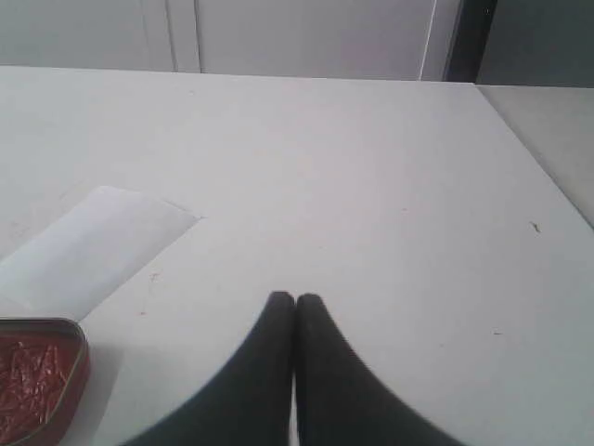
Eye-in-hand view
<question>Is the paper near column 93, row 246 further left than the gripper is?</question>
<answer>Yep.</answer>
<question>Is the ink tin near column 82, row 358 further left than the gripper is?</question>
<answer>Yep.</answer>
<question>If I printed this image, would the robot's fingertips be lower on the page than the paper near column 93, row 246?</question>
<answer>Yep.</answer>
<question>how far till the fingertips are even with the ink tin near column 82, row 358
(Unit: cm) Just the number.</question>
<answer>12</answer>
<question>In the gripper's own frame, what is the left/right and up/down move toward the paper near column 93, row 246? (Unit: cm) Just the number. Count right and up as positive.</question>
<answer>-16, -9</answer>
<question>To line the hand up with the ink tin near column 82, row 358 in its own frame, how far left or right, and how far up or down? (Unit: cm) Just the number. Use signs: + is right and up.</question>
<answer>-12, -10</answer>
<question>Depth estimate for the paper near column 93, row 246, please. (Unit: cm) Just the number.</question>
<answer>37</answer>
